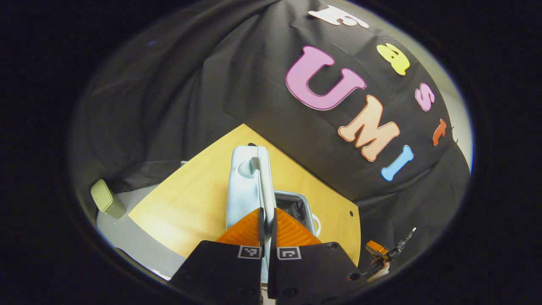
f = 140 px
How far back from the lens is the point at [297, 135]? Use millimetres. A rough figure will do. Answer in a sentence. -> I'd say 700 millimetres.
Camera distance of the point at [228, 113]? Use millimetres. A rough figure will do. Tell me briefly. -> About 760 millimetres from the camera.
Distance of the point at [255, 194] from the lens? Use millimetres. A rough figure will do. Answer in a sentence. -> It's about 190 millimetres away.
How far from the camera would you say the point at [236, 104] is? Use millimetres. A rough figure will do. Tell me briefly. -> Close to 705 millimetres.
